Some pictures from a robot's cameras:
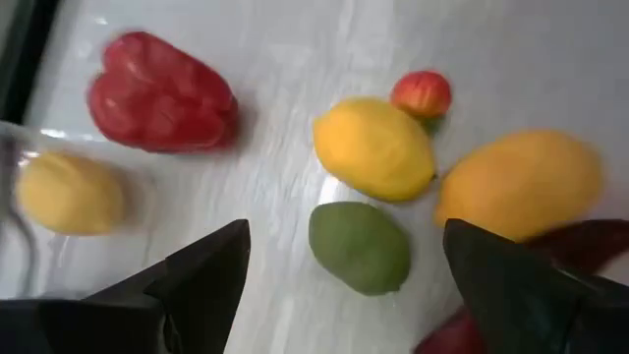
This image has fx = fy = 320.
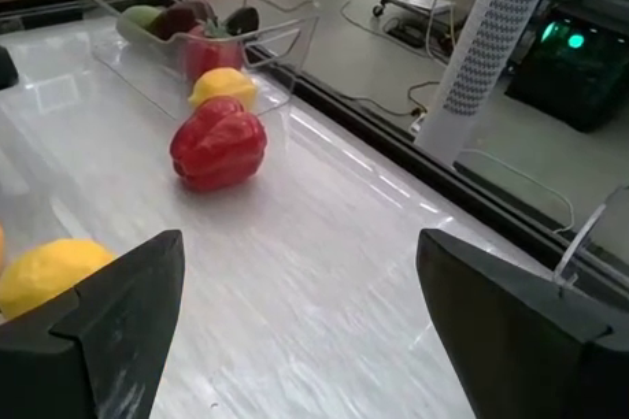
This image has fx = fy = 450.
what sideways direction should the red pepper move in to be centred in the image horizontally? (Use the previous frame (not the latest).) right
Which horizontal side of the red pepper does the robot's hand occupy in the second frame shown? right
